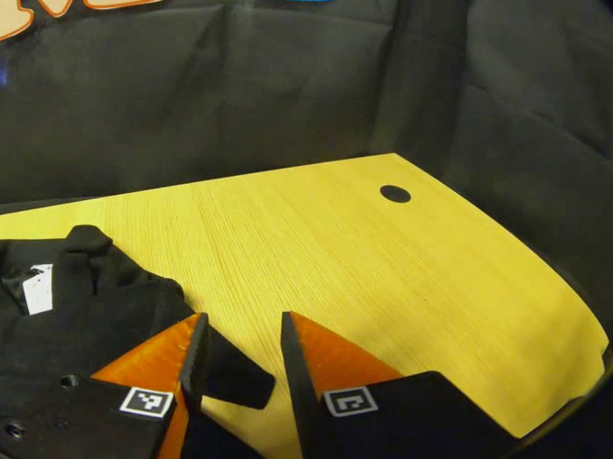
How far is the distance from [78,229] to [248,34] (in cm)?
39.6

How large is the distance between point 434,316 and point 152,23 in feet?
1.841

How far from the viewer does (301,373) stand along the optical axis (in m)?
0.103

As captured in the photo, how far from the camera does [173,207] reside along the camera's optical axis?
0.349 metres

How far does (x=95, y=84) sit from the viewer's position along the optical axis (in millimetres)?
286

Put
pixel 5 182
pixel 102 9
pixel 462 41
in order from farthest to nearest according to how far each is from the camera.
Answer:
1. pixel 462 41
2. pixel 5 182
3. pixel 102 9

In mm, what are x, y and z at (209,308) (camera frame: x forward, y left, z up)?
(238, 83, -83)

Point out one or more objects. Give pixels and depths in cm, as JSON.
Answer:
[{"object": "black garment", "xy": [41, 325], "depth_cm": 14.1}, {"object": "yellow wooden table", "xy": [393, 275], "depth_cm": 30.2}]

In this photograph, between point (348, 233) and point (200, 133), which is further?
point (200, 133)

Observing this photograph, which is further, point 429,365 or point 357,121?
point 357,121

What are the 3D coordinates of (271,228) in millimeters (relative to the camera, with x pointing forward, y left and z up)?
(339, 42, 1)

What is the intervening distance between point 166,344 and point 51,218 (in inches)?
14.10

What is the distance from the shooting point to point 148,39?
0.921 feet

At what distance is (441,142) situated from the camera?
589 mm

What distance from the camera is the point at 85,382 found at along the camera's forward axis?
6.0 centimetres

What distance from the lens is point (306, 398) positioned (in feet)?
0.294

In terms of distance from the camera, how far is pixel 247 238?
0.320m

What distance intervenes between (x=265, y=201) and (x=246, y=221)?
2.10 inches
